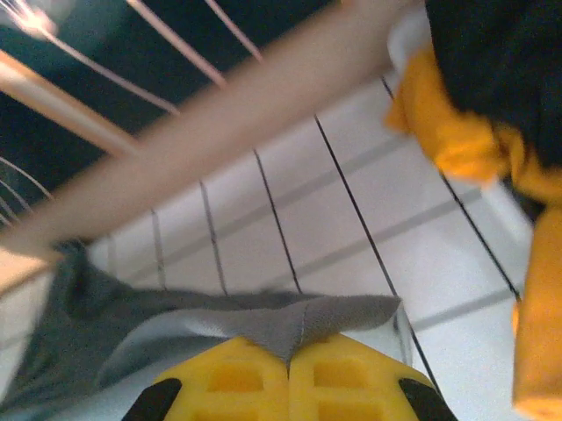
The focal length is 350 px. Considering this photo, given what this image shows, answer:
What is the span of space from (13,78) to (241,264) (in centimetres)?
32.1

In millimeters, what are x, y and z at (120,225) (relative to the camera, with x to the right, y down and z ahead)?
(-274, 20, 592)

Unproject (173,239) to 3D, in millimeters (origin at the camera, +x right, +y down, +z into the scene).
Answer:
(-163, 39, 526)

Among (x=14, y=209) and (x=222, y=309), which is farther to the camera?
(x=14, y=209)

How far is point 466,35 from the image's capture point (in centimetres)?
26.4

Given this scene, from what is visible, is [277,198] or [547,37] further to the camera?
[277,198]

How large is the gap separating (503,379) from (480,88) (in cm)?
24.4

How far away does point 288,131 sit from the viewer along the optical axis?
0.50 m

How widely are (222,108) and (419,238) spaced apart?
29.4 centimetres

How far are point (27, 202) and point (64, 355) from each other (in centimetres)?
24.7

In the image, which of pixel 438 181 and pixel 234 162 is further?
pixel 234 162

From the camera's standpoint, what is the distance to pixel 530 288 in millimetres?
209

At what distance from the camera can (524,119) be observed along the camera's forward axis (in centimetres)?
24.0

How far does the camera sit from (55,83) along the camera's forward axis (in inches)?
14.61

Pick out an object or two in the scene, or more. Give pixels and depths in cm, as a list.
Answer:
- grey cloth [290,320]: 8.4 cm

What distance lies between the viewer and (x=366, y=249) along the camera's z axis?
38.9cm

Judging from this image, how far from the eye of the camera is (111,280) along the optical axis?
555mm

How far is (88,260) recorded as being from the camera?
0.60 metres
